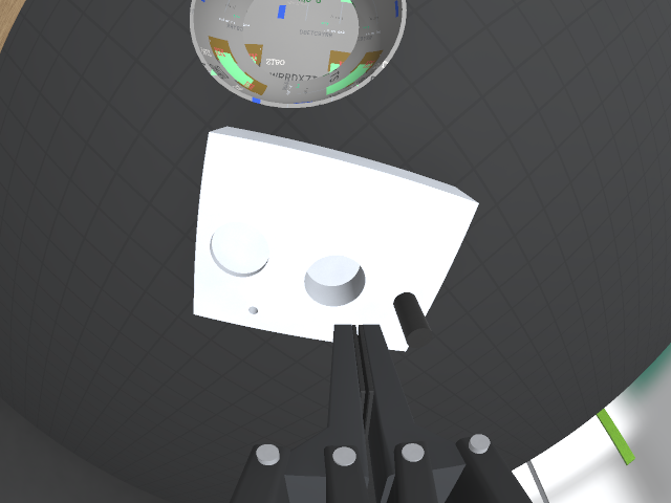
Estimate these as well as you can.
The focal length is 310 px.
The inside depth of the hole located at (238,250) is 4 millimetres.
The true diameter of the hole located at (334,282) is 39 millimetres.
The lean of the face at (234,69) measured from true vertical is 21°.
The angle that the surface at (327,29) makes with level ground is 0°.
